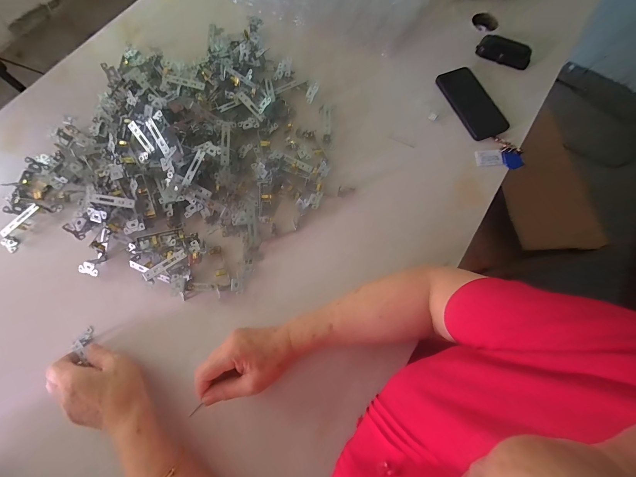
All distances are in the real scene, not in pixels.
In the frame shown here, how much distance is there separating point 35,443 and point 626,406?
707 millimetres

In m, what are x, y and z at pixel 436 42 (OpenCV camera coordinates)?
(0.257, -0.426, 0.588)

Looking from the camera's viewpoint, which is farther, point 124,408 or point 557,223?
point 557,223

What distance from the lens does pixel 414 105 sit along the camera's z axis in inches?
21.44

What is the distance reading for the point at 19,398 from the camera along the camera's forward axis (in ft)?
1.458

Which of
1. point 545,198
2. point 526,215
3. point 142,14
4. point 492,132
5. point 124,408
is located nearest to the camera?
point 124,408

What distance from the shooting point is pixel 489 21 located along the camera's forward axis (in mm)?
623

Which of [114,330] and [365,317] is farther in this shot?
[114,330]

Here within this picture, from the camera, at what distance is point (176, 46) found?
2.068ft

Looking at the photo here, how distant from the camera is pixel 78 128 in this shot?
52.2 centimetres

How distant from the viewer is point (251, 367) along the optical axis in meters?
0.337

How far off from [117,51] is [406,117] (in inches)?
26.00

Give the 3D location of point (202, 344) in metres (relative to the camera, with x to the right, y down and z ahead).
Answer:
(-0.182, 0.167, 0.425)

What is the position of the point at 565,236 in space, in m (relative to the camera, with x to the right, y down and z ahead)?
(1.012, -0.009, 1.107)

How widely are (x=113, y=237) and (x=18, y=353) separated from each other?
271mm

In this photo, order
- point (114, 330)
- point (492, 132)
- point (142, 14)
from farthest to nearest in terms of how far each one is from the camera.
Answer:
point (142, 14) → point (492, 132) → point (114, 330)

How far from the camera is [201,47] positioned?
629 mm

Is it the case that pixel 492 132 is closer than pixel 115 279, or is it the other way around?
pixel 115 279

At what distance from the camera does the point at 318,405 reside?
424 millimetres

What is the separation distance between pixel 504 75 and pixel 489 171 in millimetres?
251

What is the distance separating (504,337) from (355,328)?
0.171m

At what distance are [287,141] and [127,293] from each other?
1.254 feet

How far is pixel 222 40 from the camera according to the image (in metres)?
0.569
